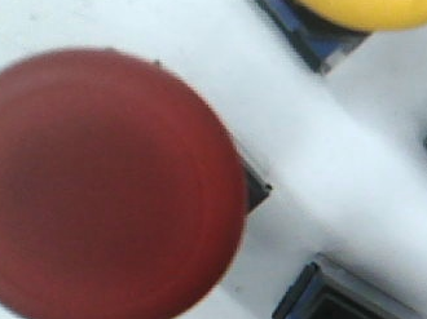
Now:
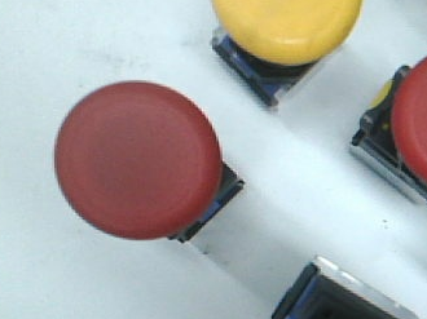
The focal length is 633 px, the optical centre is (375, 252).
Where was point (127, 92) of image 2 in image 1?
[77, 71]
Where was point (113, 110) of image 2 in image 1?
[49, 104]
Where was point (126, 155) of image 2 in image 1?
[72, 189]
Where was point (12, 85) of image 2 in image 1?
out of view
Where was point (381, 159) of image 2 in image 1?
out of view
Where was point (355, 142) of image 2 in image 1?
out of view
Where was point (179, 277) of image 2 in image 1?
hidden
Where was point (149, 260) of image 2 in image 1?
hidden
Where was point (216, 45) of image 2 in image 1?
out of view
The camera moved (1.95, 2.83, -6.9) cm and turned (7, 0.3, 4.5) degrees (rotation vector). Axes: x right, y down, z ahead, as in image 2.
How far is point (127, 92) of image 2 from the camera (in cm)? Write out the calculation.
In image 1: (77, 71)
Lens distortion: small
Without the rotation = (77, 71) rotated by (-7, -0.3, -4.5) degrees = (70, 175)
Shift in y = 175 - 92 = 83 px
Pixels from centre = 175 - 252 = -77 px
Depth = (focal length * move down - pixels from centre * move ahead) / shift = (633 * 2.83 - (-77) * (-6.9)) / 83 = (1791.39 - 531.3) / 83 = 1260.09 / 83 = 15.2 cm
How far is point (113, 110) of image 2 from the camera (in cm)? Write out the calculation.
In image 1: (49, 104)
Lens distortion: small
Without the rotation = (49, 104) rotated by (-7, -0.3, -4.5) degrees = (43, 209)
Shift in y = 209 - 110 = 99 px
Pixels from centre = 209 - 252 = -43 px
Depth = (focal length * move down - pixels from centre * move ahead) / shift = (633 * 2.83 - (-43) * (-6.9)) / 99 = (1791.39 - 296.7) / 99 = 1494.69 / 99 = 15.1 cm
